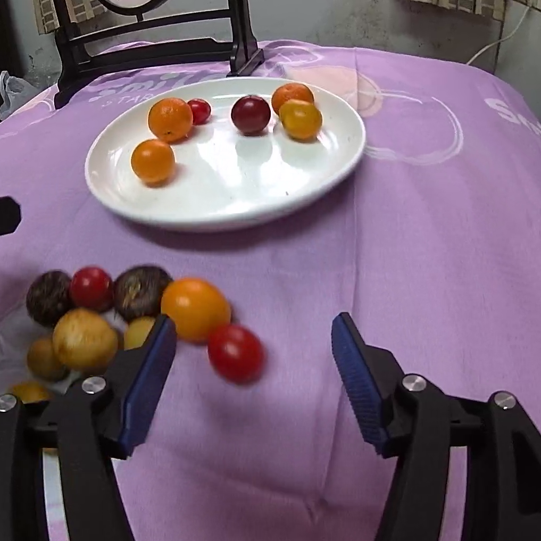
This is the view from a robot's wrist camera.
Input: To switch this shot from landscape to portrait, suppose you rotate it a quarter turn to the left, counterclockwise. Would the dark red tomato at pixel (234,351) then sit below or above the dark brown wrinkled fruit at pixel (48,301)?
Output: above
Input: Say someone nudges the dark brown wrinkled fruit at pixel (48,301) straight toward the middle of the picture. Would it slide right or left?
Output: right
